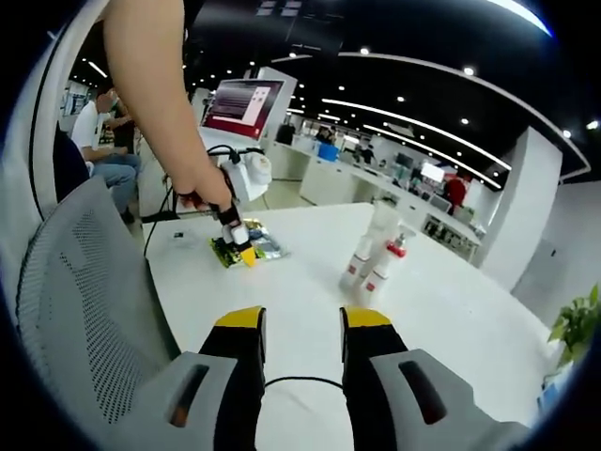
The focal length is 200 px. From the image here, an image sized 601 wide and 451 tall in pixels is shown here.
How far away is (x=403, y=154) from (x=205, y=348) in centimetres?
574.8

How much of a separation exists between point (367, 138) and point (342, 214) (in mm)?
4730

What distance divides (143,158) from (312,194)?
96.65 inches

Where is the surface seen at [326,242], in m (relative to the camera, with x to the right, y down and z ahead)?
(0.068, 0.058, 0.551)

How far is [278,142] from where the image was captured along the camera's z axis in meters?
3.539

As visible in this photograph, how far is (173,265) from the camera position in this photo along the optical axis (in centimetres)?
29.3

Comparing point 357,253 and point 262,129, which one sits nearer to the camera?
point 357,253

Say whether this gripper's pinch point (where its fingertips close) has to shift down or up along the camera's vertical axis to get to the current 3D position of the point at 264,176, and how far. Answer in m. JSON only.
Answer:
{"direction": "up", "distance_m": 0.127}

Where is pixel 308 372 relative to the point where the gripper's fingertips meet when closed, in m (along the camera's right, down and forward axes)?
(-0.003, 0.140, 0.076)

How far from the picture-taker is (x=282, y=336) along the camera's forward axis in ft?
0.813

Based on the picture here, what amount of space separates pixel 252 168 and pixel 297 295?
8.94 inches

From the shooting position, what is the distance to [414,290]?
0.443 metres

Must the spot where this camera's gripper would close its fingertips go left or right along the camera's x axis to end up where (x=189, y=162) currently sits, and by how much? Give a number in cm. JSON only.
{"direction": "left", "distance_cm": 15.1}

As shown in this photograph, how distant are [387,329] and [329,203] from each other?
296.5 cm

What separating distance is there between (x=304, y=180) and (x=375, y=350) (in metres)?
3.207

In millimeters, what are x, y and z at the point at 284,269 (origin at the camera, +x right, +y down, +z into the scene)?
(-36, 96, 394)

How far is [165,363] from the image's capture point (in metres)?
0.148

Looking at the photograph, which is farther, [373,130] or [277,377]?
[373,130]

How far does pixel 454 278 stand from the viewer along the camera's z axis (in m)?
0.574

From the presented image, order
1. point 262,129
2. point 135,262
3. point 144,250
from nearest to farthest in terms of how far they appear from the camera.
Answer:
1. point 135,262
2. point 144,250
3. point 262,129

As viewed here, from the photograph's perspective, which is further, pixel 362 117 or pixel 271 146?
pixel 362 117

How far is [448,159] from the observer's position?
4.222m

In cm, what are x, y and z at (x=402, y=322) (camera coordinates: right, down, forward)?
(20.2, 20.3, 32.6)

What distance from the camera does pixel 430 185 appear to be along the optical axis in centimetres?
409.2

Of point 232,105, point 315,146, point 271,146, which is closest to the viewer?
point 232,105

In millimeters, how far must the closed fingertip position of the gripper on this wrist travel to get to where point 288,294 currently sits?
220

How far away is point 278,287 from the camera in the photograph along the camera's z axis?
33.9 cm
